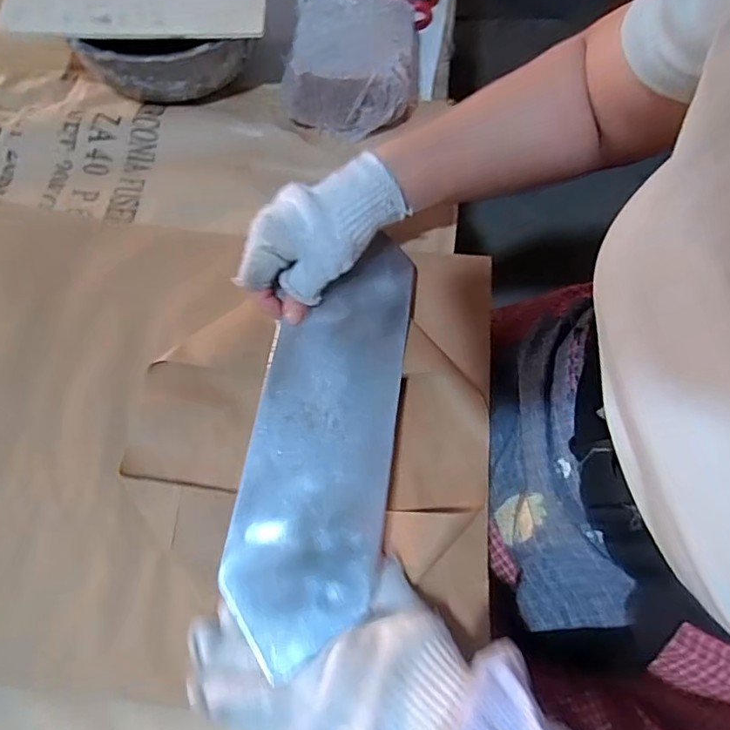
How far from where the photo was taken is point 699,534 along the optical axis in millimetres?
216

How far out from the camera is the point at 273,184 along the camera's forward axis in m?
0.481

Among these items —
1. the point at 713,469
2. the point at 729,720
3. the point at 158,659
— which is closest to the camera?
the point at 713,469

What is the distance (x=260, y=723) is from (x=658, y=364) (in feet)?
0.948

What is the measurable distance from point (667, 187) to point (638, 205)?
0.021 metres

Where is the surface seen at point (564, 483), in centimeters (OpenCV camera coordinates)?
(13.0, 7.8, 34.4)

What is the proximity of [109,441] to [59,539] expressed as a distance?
73mm

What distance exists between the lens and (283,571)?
0.314 m

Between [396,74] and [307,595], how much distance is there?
443 millimetres

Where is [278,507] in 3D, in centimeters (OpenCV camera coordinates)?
(-5.8, 9.4, 33.0)

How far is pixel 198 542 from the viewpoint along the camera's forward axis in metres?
0.338

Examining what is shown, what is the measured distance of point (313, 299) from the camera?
1.267 ft

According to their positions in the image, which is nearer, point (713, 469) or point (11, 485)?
point (713, 469)

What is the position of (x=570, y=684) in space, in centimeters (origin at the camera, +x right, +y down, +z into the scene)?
(14.6, 23.1, 37.5)

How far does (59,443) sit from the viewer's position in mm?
353

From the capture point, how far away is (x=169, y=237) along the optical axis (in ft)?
1.479

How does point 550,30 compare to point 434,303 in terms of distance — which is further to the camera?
point 550,30

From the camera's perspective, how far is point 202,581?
33.1cm

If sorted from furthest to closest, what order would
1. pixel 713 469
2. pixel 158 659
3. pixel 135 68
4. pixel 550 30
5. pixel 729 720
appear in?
1. pixel 550 30
2. pixel 135 68
3. pixel 729 720
4. pixel 158 659
5. pixel 713 469

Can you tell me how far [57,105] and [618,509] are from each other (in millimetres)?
610

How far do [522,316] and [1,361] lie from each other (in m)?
0.472

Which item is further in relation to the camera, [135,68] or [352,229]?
[135,68]

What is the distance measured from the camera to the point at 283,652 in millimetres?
291
